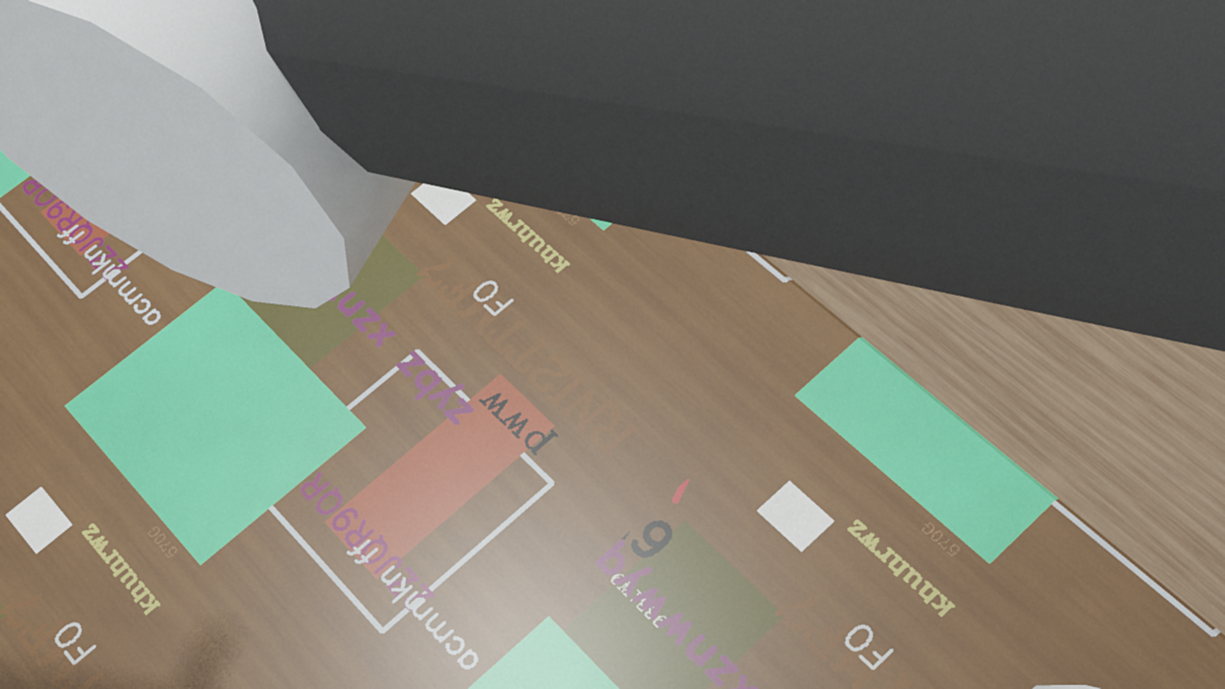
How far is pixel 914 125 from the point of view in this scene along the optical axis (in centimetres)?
16.6

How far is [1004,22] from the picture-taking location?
15.7 centimetres

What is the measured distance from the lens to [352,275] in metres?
0.267

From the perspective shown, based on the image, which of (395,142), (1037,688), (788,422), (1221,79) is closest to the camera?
(1221,79)

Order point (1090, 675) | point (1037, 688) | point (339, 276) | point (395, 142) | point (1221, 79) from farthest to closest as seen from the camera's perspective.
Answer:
point (1090, 675) > point (1037, 688) > point (339, 276) > point (395, 142) > point (1221, 79)

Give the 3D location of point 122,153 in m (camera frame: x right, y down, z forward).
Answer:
(-0.075, -0.029, 0.264)

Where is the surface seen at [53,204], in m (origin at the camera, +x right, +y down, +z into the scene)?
(-0.225, -0.056, 0.692)

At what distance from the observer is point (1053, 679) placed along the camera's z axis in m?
0.548

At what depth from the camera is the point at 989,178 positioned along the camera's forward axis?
163 millimetres

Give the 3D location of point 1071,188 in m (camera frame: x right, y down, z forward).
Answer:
(0.042, -0.014, 0.157)

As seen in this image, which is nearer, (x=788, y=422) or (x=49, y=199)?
(x=788, y=422)

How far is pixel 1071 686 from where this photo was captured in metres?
0.407

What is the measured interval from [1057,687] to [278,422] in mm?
320

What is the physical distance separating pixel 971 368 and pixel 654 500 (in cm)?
83.7

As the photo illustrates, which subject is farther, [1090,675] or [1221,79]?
[1090,675]

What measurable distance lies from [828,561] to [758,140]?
16.13 inches

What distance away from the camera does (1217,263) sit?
0.152 metres

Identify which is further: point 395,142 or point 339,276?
point 339,276

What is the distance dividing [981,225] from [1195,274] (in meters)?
0.022

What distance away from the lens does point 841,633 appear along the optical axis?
0.564 m

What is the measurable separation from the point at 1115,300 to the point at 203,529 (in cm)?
49.0

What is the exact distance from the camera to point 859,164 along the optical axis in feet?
0.571

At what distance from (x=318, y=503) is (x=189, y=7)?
393mm
